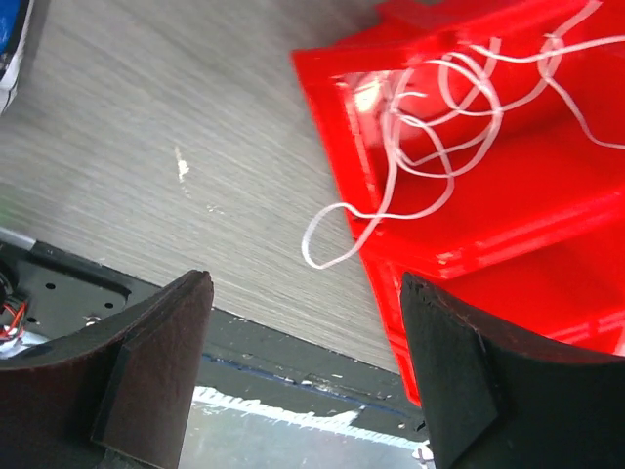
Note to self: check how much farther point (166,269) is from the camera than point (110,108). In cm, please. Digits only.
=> 7.4
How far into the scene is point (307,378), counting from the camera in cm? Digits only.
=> 40.0
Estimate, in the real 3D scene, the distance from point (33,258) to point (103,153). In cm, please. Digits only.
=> 9.8
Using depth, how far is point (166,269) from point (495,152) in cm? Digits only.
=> 24.5
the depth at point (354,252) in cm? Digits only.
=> 30.3
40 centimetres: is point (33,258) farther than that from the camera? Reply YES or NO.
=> NO
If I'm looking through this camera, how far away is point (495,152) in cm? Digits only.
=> 25.3
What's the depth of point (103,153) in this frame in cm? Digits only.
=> 22.4
